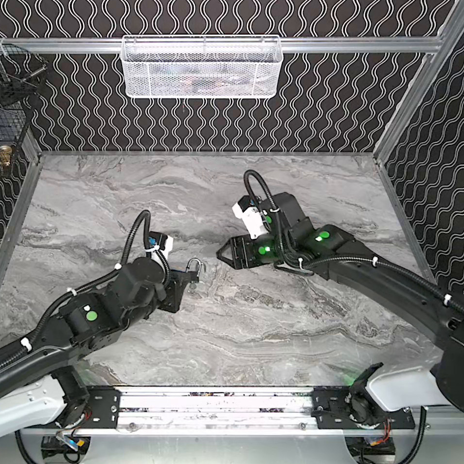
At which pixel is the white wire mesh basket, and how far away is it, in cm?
(202, 61), 60.2 cm
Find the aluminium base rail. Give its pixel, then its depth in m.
(141, 409), 0.770 m
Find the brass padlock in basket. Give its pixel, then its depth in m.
(5, 151), 0.828 m
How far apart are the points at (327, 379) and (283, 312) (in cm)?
16.7
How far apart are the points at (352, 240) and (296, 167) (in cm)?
63.6
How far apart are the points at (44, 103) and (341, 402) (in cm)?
110.1
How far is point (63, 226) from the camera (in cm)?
104.7
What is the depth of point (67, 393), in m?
0.640
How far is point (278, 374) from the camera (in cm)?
80.4
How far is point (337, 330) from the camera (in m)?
0.865
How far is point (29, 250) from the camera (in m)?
0.997
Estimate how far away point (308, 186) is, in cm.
114.3
